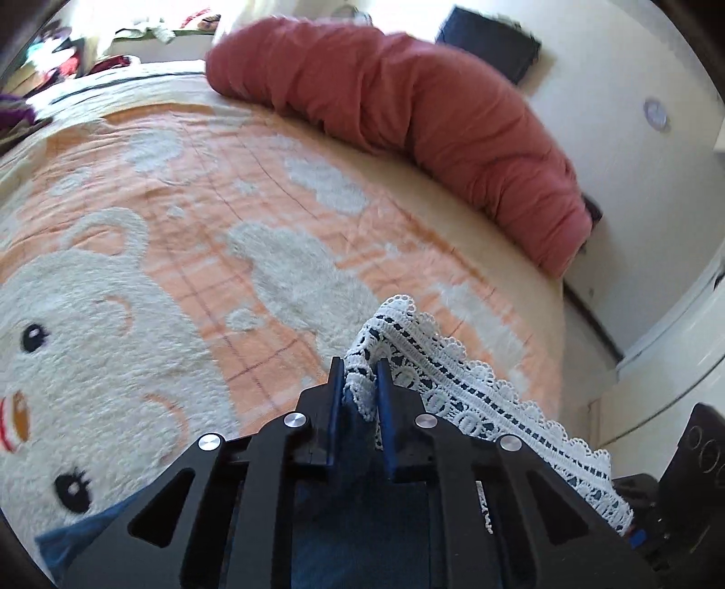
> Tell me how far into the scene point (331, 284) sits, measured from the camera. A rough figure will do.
Around 0.24m
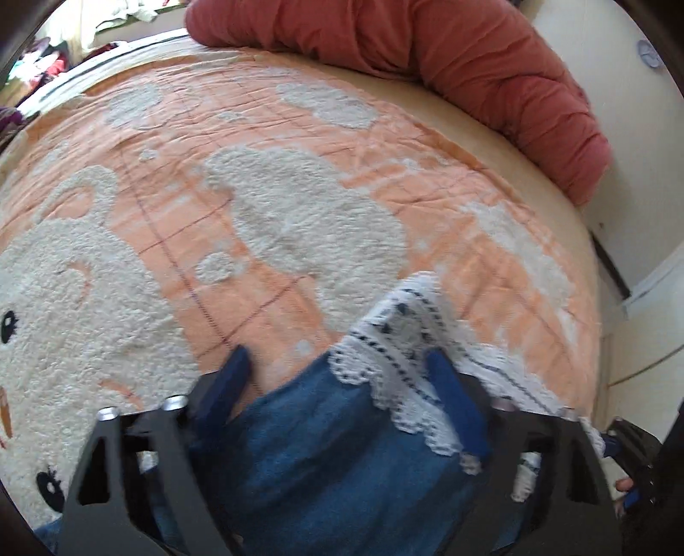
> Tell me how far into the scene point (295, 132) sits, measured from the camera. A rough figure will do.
Around 0.21m
